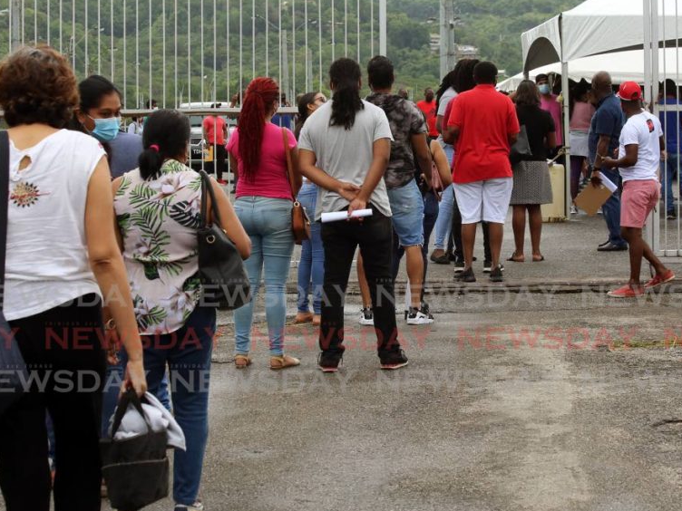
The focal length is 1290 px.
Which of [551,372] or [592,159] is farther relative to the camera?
[592,159]

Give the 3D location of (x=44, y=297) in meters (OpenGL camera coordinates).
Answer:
(-0.88, -0.13, -3.80)

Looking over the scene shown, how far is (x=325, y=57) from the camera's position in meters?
11.3

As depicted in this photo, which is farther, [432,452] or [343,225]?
[343,225]

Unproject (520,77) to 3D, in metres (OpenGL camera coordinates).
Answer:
(4.14, 4.12, -29.90)

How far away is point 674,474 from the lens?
553 centimetres

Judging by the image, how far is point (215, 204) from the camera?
5108 mm

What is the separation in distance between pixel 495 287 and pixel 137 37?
153 inches

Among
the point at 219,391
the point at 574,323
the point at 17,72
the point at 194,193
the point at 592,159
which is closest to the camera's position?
the point at 17,72

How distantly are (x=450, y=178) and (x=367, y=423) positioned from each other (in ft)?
12.4

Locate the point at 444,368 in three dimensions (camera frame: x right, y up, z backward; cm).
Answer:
(64, -70, -801)

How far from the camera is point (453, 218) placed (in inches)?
500

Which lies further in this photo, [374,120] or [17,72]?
[374,120]

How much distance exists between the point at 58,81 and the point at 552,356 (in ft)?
16.6

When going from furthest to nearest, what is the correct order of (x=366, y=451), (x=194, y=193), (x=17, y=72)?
(x=366, y=451) > (x=194, y=193) > (x=17, y=72)

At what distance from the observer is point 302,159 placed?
7920 mm

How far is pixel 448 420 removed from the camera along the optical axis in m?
6.63

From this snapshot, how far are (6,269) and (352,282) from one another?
26.6 feet

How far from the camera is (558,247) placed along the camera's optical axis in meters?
14.4

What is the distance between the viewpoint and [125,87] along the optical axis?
1178cm

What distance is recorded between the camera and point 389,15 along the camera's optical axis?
13183 mm

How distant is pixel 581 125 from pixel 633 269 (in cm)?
765

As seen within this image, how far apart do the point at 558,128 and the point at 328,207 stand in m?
12.0
